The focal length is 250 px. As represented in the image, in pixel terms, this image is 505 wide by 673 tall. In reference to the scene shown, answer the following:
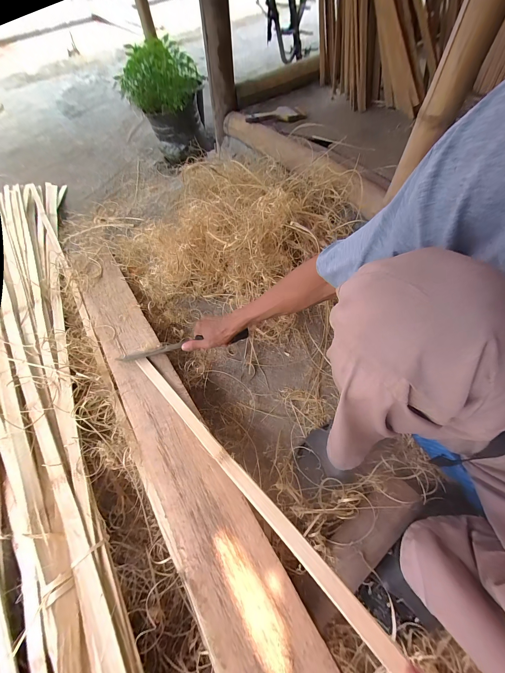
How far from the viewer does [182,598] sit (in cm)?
43.9

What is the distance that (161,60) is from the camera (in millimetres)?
896

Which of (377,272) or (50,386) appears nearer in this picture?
(377,272)

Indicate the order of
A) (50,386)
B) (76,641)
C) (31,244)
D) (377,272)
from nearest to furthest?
(377,272), (76,641), (50,386), (31,244)

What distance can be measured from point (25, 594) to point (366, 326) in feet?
2.27

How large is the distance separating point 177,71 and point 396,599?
5.347ft

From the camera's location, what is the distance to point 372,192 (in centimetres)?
67.1

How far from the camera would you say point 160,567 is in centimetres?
43.9

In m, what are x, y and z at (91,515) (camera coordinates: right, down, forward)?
(-0.284, 0.315, 0.438)

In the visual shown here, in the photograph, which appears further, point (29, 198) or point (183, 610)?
point (29, 198)

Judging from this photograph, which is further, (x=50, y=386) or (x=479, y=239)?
(x=50, y=386)

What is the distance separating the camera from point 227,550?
385 millimetres

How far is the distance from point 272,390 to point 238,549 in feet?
1.02

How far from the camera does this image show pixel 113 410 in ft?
1.82

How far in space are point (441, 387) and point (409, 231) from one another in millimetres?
168

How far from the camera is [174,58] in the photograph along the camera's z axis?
36.88 inches

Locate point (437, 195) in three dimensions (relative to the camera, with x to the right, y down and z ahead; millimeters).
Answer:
(152, -116, 204)

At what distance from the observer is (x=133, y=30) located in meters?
1.58

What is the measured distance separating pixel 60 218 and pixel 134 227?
1.250 feet

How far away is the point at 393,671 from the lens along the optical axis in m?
0.29

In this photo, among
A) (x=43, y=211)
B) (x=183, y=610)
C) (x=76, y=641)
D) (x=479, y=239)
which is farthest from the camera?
(x=43, y=211)

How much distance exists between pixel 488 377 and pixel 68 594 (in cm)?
61.7

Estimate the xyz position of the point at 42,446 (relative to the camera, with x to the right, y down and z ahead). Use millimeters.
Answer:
(-417, 217, 493)
